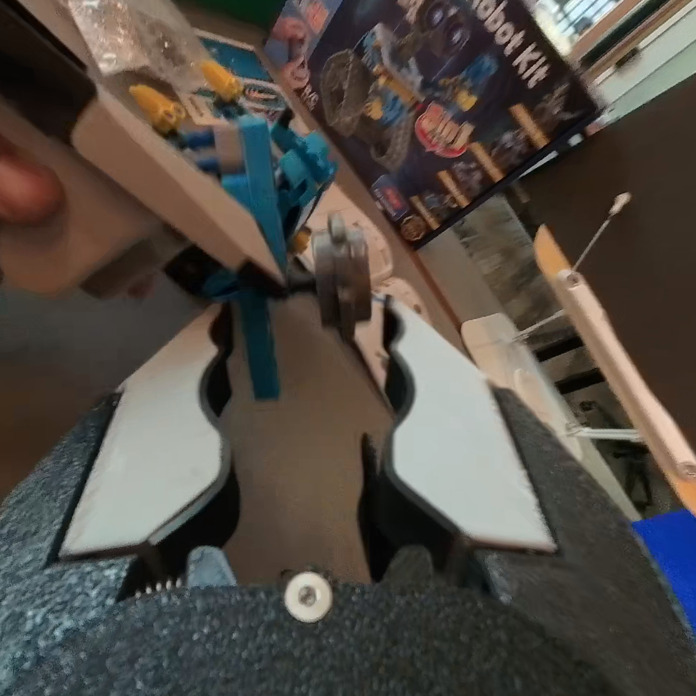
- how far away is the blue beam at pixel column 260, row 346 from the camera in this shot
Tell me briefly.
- 12.5 cm or so.
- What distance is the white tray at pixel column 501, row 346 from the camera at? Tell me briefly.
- Close to 56.5 cm.
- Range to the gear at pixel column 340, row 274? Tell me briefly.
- Roughly 10.9 cm from the viewpoint.
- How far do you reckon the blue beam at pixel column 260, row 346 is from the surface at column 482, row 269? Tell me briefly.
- About 273.2 cm, straight-line.
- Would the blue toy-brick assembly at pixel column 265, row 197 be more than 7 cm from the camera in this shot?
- yes
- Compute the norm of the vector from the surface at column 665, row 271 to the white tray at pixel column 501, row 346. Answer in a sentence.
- I get 20.4 cm.
